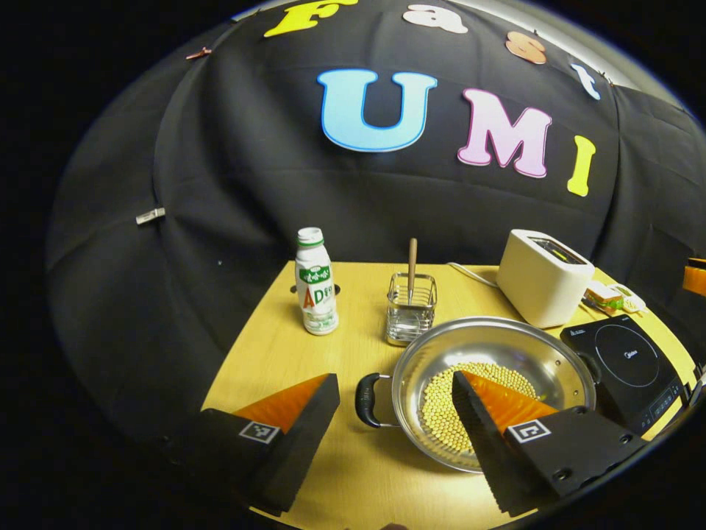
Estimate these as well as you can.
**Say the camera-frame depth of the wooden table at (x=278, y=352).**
34.4cm

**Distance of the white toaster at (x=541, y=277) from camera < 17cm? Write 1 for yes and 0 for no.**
0

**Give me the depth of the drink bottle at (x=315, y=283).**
33.8cm

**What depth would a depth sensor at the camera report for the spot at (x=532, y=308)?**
37.6cm

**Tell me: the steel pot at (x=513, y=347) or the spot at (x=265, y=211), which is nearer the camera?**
the steel pot at (x=513, y=347)

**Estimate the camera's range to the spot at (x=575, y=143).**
47.0cm

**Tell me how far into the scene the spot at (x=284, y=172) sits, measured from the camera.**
59.4cm

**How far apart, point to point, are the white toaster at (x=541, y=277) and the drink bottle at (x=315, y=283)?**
41.5cm

